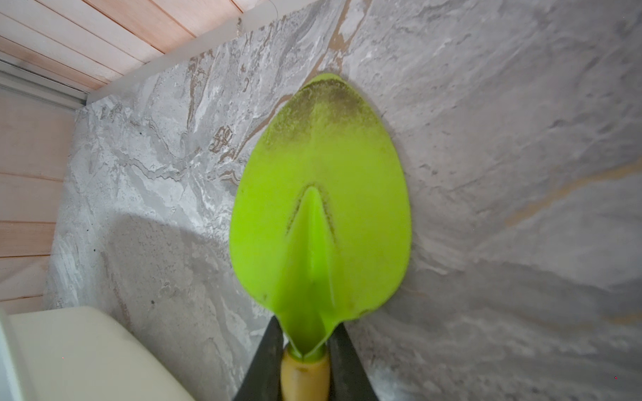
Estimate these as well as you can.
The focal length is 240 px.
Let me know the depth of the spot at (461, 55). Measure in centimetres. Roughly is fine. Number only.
9

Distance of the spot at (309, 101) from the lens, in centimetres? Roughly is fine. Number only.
11

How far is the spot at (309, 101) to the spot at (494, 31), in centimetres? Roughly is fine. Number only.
7

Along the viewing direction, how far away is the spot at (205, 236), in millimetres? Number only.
152

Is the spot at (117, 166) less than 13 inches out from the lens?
yes

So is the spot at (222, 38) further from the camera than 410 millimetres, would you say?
no

